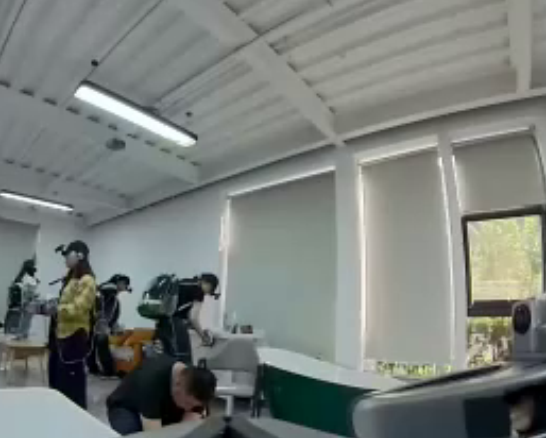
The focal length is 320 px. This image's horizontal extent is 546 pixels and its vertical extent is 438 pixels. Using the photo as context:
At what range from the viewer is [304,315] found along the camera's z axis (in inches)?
120.14

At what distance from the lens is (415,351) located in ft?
8.229

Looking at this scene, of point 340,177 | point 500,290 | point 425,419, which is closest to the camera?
point 425,419

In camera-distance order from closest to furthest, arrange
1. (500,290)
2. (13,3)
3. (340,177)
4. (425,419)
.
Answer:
(425,419) → (13,3) → (500,290) → (340,177)

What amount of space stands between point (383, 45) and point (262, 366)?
8.132 feet

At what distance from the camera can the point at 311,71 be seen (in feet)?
8.017

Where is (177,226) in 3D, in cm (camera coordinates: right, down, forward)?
(-130.3, 8.6, 424.9)

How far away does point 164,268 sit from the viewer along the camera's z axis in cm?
418.4

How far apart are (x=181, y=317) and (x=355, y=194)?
6.319ft

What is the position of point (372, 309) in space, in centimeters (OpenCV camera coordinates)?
(90.7, 78.5, 277.2)

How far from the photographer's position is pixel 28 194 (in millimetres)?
3824

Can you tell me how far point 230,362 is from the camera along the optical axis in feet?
7.450

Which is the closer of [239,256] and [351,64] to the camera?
[351,64]

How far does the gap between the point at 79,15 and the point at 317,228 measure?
105.23 inches

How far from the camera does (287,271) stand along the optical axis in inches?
129.29

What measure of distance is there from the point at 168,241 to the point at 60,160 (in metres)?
1.816

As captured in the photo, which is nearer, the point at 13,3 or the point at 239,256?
the point at 13,3

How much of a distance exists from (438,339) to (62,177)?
4.915 m

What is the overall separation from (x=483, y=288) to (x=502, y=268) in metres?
0.214

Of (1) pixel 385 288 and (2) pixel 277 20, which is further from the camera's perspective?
(1) pixel 385 288

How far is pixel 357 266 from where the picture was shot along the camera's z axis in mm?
2842

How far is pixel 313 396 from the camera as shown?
2.031 meters

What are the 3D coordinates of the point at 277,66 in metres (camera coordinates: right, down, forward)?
(0.052, -1.101, 2.264)
